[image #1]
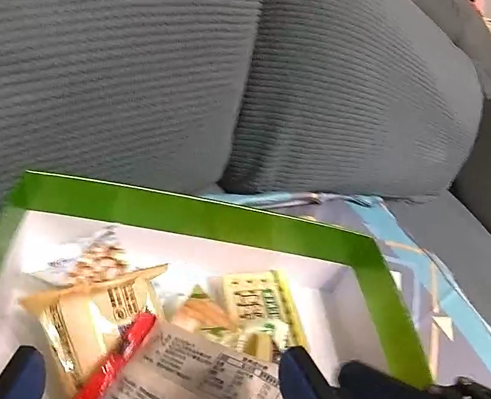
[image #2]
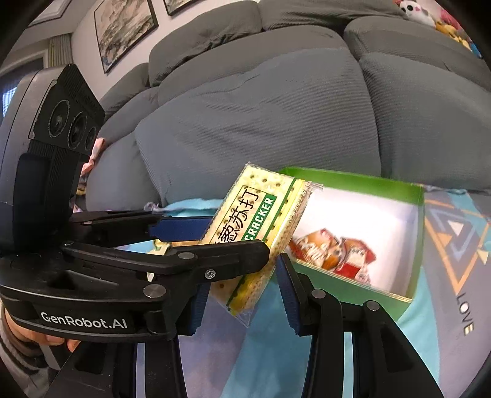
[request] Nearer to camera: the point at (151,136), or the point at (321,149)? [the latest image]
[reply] The point at (321,149) is closer.
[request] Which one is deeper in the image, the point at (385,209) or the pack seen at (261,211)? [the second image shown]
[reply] The point at (385,209), I'd say.
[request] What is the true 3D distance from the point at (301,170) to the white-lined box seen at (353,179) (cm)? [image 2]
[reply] About 10.7 cm.
